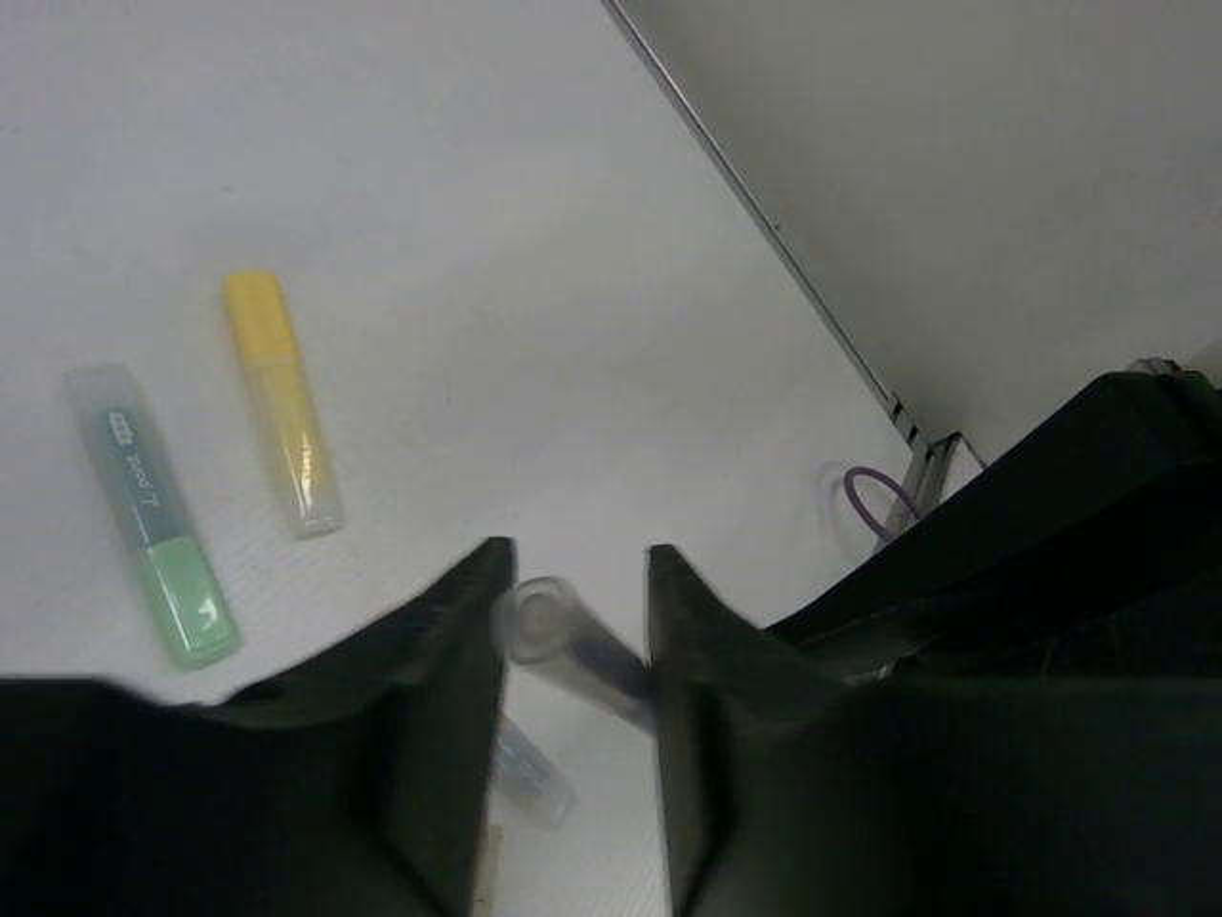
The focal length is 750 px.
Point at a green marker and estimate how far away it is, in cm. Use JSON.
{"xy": [184, 597], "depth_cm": 26.3}
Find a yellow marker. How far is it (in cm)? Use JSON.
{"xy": [260, 319], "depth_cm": 31.6}
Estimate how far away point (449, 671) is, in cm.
8.9
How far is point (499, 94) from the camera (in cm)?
49.3
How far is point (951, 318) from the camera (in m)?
0.730
